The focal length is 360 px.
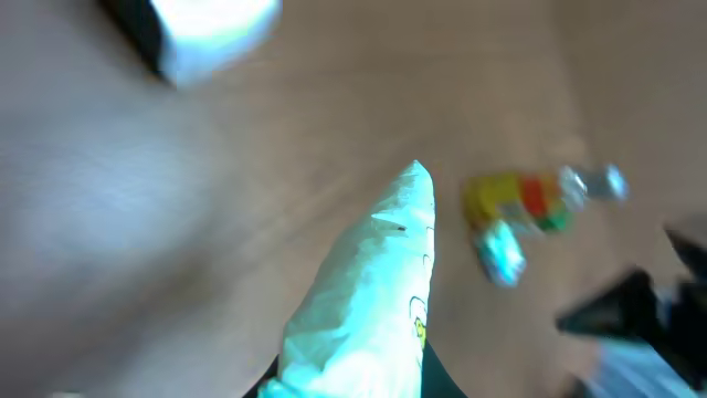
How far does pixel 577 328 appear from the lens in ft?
0.96

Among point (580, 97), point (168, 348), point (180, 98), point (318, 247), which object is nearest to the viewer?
point (168, 348)

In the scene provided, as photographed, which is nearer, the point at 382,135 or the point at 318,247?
the point at 318,247

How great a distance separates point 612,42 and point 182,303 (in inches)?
36.37

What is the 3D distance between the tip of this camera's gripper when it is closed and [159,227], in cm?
18.6

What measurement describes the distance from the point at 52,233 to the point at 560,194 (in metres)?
0.42

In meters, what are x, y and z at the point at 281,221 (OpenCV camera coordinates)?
(-0.059, 0.017, 0.289)

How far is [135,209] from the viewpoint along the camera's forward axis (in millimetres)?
224

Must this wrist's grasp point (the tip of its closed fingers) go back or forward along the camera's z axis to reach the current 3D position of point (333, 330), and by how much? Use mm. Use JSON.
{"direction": "back", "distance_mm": 26}

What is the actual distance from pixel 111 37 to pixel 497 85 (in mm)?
520

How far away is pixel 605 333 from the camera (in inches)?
11.34

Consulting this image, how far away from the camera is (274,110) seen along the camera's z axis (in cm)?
29.9

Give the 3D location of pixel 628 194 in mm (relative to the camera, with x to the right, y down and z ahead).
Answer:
(622, -14, 807)

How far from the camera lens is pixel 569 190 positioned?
0.37m

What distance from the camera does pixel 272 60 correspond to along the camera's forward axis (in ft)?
1.00

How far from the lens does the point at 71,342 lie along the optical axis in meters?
0.20

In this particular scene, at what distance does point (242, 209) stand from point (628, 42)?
2.825 feet

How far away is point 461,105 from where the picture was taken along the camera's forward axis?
0.49 metres

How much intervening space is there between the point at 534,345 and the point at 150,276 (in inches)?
21.04

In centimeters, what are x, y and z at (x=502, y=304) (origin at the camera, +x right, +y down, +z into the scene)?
(20.3, 14.4, 49.1)

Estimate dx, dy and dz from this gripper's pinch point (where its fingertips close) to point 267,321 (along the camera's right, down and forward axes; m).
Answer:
(-0.064, 0.058, 0.175)

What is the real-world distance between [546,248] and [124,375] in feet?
2.00

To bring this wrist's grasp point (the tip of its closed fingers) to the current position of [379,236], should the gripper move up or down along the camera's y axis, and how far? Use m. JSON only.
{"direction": "up", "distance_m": 0.024}

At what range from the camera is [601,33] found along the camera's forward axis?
75.4cm

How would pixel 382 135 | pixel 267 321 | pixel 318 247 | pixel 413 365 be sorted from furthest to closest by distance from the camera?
pixel 382 135, pixel 318 247, pixel 267 321, pixel 413 365

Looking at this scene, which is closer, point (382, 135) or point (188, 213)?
point (188, 213)
